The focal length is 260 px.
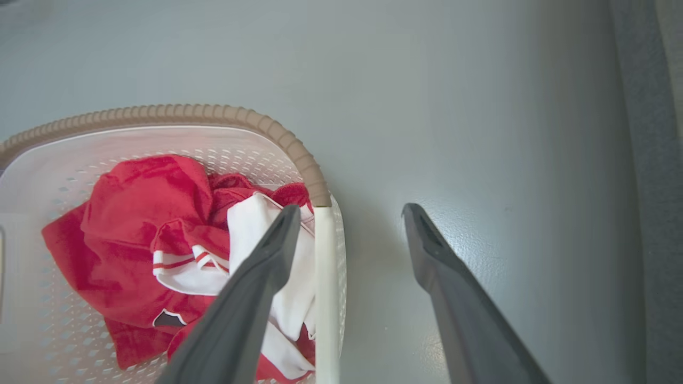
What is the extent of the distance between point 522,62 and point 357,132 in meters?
0.174

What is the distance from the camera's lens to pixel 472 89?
0.256 m

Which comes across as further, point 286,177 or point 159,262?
point 286,177

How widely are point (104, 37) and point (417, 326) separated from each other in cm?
58.0

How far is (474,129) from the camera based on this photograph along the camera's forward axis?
25.1cm

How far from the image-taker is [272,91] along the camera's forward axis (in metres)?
0.303

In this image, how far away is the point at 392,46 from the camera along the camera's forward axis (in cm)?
27.8

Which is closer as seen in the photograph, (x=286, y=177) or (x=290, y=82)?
(x=286, y=177)

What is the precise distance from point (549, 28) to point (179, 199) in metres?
0.377

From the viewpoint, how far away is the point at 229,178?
23.1cm

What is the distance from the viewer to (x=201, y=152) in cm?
20.7

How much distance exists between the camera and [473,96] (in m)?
0.254

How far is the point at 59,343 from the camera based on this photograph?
0.682ft

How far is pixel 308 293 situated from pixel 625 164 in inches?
11.56

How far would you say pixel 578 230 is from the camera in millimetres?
220

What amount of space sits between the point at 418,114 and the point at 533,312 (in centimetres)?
20.7

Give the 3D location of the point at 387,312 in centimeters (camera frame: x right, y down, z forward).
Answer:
(4.3, 11.6, 24.8)

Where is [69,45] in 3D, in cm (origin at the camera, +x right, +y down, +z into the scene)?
(-44.1, -23.6, 39.5)

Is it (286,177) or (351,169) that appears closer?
(286,177)

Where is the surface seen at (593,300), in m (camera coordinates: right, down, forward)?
(0.210, 0.092, 0.209)

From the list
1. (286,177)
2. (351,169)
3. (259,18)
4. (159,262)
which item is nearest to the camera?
(159,262)

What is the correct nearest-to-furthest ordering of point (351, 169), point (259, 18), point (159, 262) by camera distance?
1. point (159, 262)
2. point (351, 169)
3. point (259, 18)
